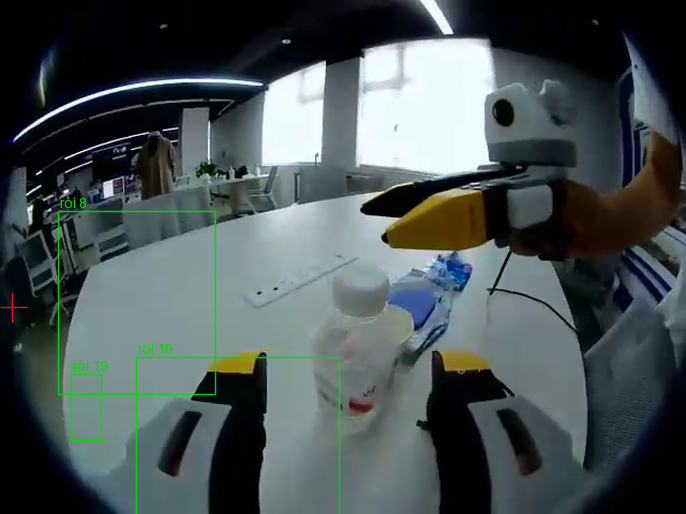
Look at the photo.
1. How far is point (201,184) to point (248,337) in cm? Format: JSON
{"estimate_cm": 326.8}
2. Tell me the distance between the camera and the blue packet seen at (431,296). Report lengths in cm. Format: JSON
{"estimate_cm": 39.6}
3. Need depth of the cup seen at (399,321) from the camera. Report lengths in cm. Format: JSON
{"estimate_cm": 24.1}
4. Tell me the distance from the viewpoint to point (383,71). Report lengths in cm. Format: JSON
{"estimate_cm": 219.1}
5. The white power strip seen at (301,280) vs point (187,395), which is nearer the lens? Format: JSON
{"estimate": "point (187,395)"}
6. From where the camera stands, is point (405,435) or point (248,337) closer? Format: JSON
{"estimate": "point (405,435)"}
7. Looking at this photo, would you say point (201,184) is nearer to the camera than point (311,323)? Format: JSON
{"estimate": false}
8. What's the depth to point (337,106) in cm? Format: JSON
{"estimate_cm": 274.3}
